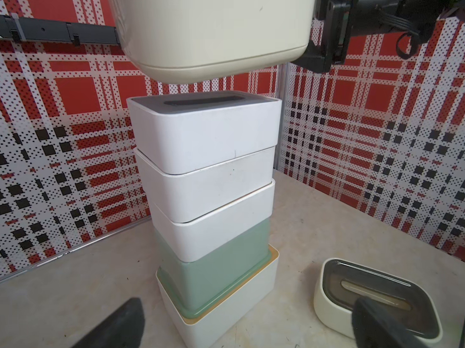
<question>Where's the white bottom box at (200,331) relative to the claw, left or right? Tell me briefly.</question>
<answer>Left!</answer>
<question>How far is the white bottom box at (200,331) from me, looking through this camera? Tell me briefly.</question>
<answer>Maybe 33.8 centimeters.</answer>
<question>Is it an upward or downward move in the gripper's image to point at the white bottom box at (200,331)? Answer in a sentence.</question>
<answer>I'd say down.</answer>
